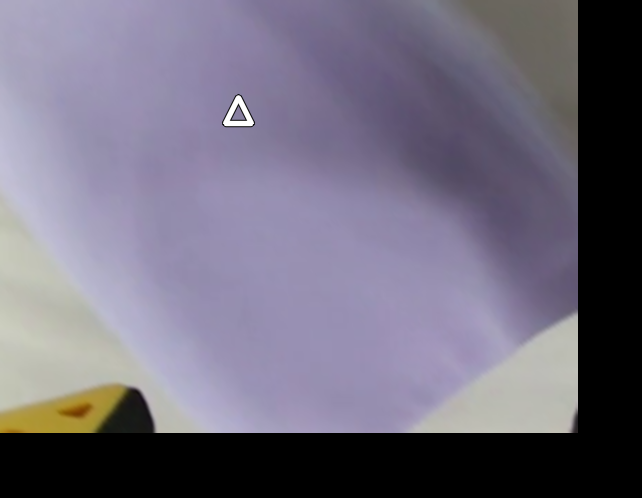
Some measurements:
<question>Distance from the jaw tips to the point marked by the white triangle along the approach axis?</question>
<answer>about 4.4 in</answer>
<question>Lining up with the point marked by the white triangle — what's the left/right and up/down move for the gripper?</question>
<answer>1.8 in to the left and 0.3 in up</answer>
